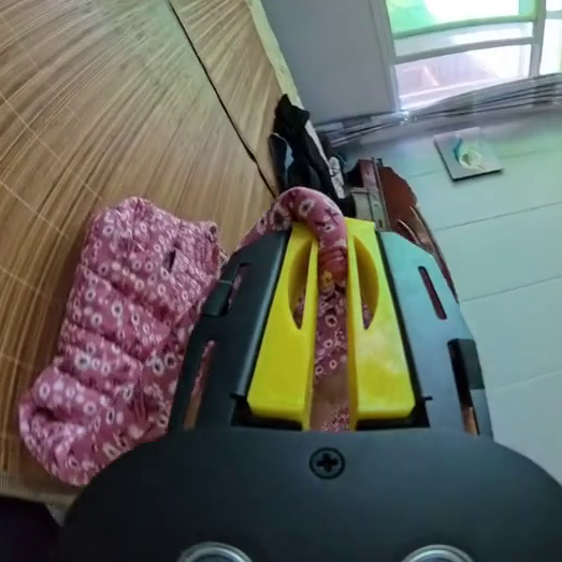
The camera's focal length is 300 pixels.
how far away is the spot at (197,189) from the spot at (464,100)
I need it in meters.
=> 2.62m
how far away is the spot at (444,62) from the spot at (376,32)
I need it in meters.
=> 0.69m
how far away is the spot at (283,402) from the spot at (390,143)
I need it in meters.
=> 2.93m
